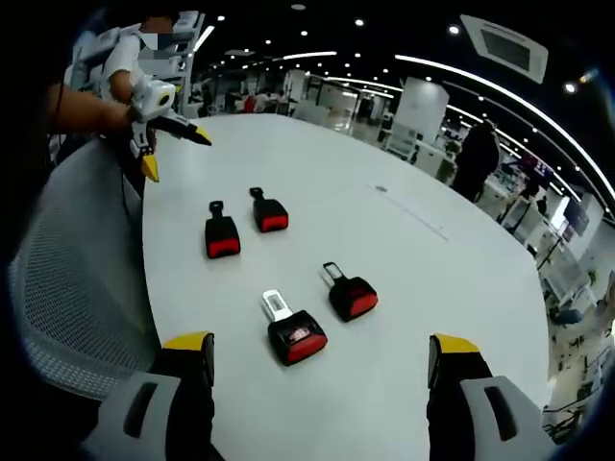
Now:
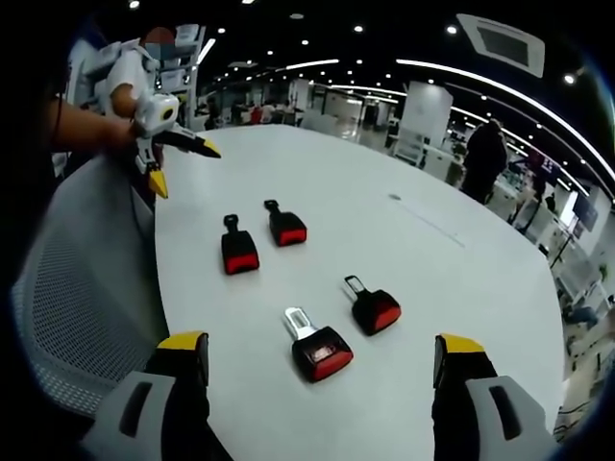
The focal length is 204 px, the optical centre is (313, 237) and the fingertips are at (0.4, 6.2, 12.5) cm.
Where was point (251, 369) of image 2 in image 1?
[228, 350]
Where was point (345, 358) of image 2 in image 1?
[319, 342]
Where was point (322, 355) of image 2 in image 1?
[296, 337]
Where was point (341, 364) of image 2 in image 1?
[316, 348]
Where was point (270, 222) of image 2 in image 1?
[254, 209]
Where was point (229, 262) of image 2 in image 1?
[211, 246]
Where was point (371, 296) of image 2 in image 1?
[348, 282]
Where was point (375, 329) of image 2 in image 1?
[351, 315]
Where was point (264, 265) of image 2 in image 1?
[245, 250]
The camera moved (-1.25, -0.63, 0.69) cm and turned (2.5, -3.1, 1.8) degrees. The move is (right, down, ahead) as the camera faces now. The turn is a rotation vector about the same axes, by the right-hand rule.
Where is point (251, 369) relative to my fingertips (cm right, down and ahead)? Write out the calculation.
Same point in image 1: (228, 350)
Lens distortion: too large to triangulate
Depth by eye ≈ 17.4 cm
Right of the camera ≈ -6.6 cm
Down from the camera ≈ 13.8 cm
From the fingertips = (right, down, depth) − fingertips = (-6.6, 13.8, 17.4) − (0.4, 6.2, 12.5) = (-7.0, 7.6, 4.9) cm
Would closing now pinch that exact spot? no
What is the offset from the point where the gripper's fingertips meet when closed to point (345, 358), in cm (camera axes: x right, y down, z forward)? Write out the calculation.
Same point in image 1: (319, 342)
Lens distortion: too large to triangulate
Depth by eye ≈ 17.7 cm
Right of the camera ≈ 3.2 cm
Down from the camera ≈ 12.2 cm
From the fingertips = (right, down, depth) − fingertips = (3.2, 12.2, 17.7) − (0.4, 6.2, 12.5) = (2.8, 6.0, 5.2) cm
Would closing now pinch that exact spot? no
